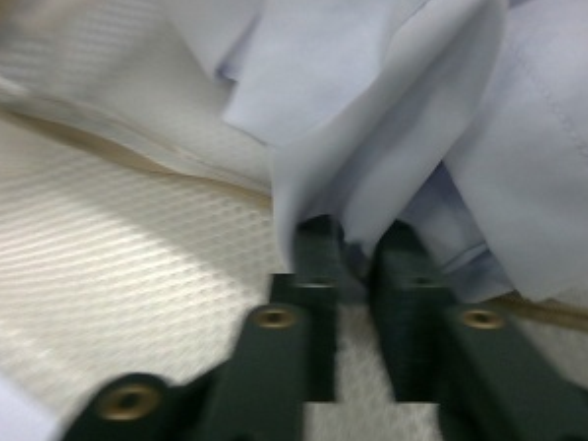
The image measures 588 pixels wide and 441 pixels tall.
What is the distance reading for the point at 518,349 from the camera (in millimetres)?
61

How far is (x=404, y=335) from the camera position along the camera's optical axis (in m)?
0.076

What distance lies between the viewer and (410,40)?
0.280ft

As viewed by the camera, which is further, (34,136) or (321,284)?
(34,136)

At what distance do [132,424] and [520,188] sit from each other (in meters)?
0.087

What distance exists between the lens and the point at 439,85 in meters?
0.091

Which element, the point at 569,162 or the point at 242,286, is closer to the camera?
the point at 569,162

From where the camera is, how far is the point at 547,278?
0.093 metres

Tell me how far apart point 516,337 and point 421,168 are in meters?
0.043

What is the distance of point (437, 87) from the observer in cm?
9.1

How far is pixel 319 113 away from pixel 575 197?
2.40 inches

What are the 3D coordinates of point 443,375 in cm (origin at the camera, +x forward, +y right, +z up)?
(7.2, 2.6, -2.6)

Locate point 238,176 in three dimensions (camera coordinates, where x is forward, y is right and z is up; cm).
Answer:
(14.6, -1.8, 1.5)

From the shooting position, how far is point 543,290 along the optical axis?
0.094 m

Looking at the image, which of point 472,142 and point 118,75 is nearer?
point 472,142

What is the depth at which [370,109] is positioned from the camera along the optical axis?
9.1cm

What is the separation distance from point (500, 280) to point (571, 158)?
0.108ft
